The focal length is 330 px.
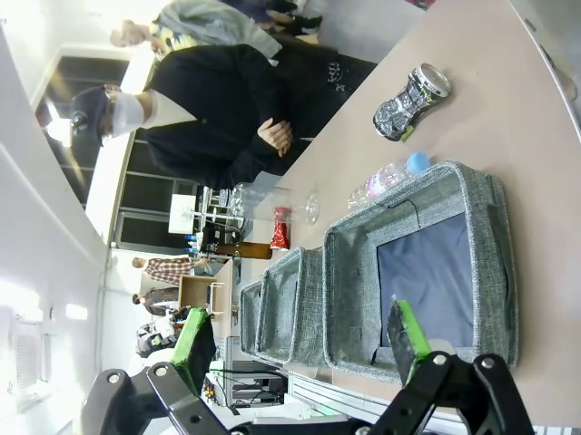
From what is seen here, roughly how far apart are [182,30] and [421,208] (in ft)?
4.989

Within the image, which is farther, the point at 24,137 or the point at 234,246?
the point at 24,137

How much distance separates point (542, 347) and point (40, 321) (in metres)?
3.585

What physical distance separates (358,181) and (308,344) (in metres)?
0.315

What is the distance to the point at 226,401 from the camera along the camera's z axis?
6.955ft

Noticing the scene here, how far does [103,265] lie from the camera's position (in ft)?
15.822

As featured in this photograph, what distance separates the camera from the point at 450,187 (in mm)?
350

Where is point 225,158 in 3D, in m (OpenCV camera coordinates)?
(-0.213, -0.217, 1.040)

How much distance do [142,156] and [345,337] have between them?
6.009m

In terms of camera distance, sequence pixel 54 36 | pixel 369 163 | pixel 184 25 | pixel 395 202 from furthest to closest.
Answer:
pixel 54 36, pixel 184 25, pixel 369 163, pixel 395 202

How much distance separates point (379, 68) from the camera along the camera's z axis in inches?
22.47

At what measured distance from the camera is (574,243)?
225 millimetres

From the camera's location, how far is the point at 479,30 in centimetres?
33.3

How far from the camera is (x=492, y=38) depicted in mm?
316

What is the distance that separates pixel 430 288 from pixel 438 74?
11.38 inches

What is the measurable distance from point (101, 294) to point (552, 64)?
5756 millimetres

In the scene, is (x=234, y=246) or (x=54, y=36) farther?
(x=54, y=36)

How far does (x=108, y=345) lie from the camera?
4414mm

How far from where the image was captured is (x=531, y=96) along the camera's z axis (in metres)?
0.271

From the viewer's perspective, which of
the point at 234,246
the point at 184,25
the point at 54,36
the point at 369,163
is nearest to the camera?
the point at 369,163

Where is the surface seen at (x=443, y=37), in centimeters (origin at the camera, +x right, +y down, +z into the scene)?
(22.9, -28.3, 40.3)

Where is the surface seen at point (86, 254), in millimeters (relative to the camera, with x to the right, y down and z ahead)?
(-2875, 412, 4003)

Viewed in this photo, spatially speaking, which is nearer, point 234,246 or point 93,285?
point 234,246
